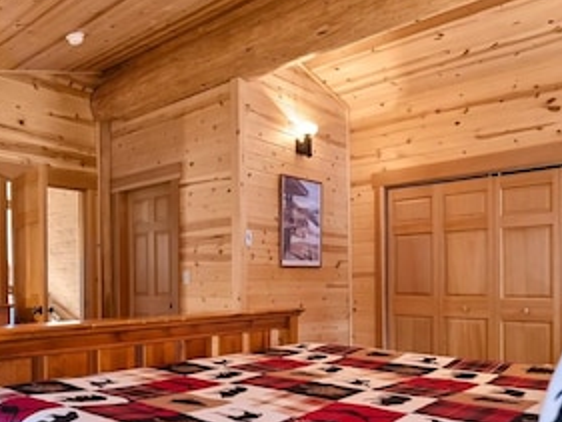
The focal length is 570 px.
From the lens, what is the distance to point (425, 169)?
5.13 metres

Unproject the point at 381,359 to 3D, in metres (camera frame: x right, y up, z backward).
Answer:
(0.42, -0.66, -2.60)

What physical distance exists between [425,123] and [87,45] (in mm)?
2819

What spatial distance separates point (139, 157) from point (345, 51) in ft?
6.22

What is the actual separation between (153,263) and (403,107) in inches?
99.0

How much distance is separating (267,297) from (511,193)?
2035mm

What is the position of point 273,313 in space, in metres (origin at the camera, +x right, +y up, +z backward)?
(-0.06, -0.56, -3.10)

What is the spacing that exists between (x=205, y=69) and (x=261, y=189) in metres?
0.96

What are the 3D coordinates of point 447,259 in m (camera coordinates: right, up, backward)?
(1.33, -0.42, -5.08)

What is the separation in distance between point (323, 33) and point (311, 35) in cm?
9

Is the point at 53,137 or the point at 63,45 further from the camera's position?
the point at 53,137

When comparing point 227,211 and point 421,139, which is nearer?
point 227,211

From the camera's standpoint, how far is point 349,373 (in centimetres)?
225

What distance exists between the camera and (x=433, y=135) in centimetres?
513

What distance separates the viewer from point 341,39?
3.54 metres

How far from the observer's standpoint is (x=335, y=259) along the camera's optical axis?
204 inches

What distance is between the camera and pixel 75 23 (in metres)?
3.67

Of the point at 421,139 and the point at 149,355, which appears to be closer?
the point at 149,355

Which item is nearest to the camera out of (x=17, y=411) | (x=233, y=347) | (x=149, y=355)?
(x=17, y=411)

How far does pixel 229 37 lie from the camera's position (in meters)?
4.09

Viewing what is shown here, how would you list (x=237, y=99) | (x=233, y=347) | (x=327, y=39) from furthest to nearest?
1. (x=237, y=99)
2. (x=327, y=39)
3. (x=233, y=347)

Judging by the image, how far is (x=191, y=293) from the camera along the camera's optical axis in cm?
450

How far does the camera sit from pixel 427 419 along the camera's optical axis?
1.59 m
